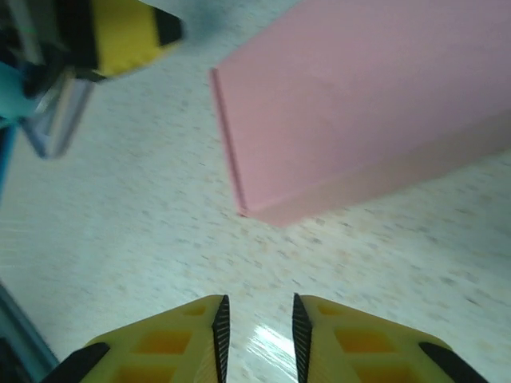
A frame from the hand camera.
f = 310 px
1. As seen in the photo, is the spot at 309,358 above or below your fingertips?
below
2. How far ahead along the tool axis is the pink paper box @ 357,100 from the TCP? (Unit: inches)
3 in
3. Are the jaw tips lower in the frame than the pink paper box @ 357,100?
yes
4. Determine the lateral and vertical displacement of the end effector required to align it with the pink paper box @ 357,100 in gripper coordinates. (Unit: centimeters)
4 cm right, then 5 cm up
